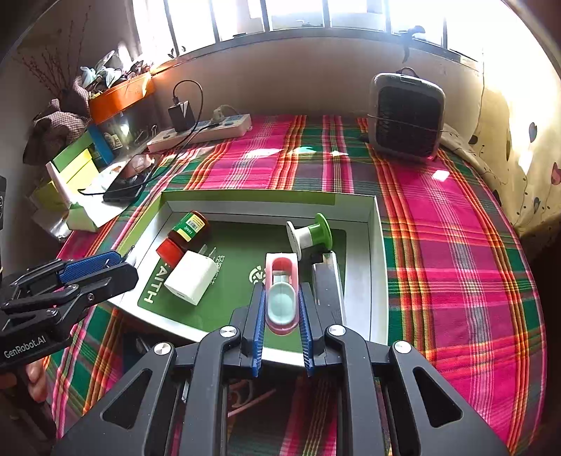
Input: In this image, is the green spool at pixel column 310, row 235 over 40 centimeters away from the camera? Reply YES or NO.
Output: NO
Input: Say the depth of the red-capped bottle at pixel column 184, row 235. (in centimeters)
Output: Roughly 18.7 centimeters.
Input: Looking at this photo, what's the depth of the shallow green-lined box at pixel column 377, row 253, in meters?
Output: The camera is 0.160 meters from the shallow green-lined box at pixel column 377, row 253.
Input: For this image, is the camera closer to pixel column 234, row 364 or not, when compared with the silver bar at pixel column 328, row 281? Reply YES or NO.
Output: YES
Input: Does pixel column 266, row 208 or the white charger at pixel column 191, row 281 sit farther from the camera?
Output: Pixel column 266, row 208 is further away.
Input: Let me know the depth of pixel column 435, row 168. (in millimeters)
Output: The camera is 267 millimeters from pixel column 435, row 168.
